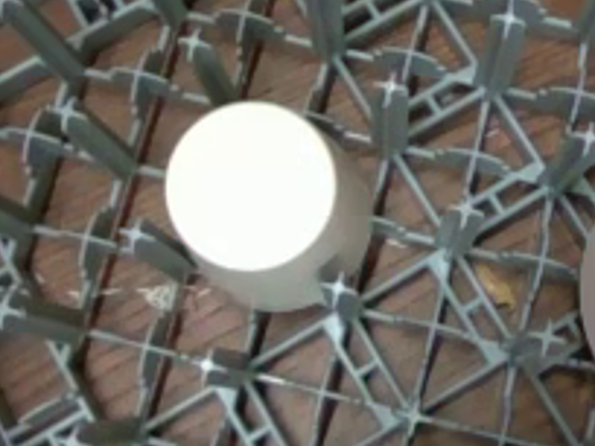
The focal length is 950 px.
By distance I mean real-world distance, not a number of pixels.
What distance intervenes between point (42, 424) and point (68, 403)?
1.4 cm

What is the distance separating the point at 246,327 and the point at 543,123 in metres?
0.16

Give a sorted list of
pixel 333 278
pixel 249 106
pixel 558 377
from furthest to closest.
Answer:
pixel 558 377
pixel 333 278
pixel 249 106

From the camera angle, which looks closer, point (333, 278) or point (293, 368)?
point (333, 278)

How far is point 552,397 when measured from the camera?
15.61 inches

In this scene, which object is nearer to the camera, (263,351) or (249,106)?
(249,106)

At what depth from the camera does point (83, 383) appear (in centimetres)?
42.1

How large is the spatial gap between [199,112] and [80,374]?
12.8cm

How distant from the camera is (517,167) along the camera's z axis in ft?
1.37

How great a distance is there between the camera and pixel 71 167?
0.44m

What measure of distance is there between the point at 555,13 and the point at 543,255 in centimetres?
11.5

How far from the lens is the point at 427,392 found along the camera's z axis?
40.5 cm

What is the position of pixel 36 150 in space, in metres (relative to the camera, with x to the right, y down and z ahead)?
(-0.115, -0.033, 0.435)

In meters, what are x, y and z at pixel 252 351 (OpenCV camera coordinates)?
(-0.018, 0.056, 0.415)

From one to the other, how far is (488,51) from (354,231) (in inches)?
4.41

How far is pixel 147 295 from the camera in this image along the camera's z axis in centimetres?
42.8

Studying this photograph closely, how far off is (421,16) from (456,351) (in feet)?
0.50

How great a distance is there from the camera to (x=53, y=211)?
0.44 meters

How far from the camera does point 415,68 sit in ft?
1.40

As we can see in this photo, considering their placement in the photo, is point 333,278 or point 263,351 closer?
point 333,278

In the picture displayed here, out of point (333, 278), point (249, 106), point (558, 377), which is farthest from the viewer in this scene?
point (558, 377)

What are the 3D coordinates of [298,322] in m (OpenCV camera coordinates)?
(0.002, 0.043, 0.415)

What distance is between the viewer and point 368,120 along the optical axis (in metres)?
0.43
